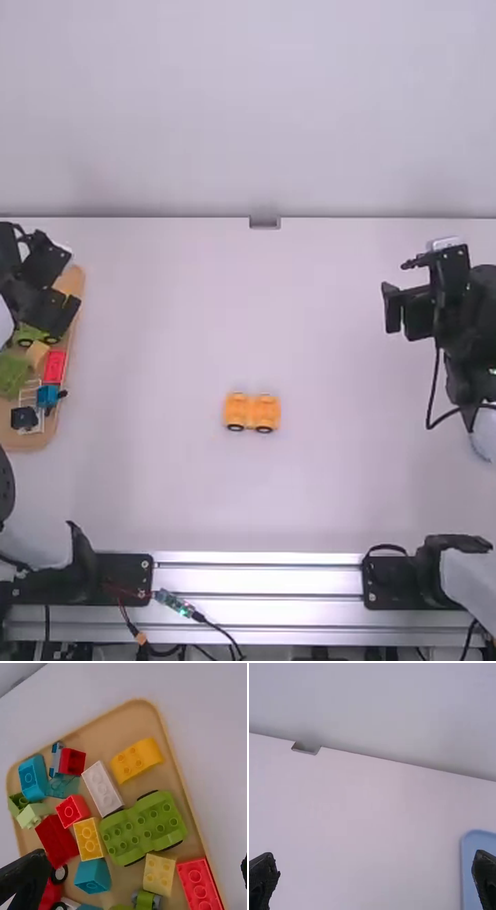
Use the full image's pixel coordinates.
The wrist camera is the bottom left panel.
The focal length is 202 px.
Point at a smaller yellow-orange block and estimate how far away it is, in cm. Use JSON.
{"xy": [89, 839], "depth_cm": 24.2}
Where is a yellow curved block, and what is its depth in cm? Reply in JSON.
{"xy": [135, 760], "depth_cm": 22.4}
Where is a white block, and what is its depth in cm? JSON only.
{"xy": [102, 788], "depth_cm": 24.7}
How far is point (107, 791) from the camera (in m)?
0.244
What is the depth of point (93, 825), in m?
0.239
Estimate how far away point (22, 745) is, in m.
0.321
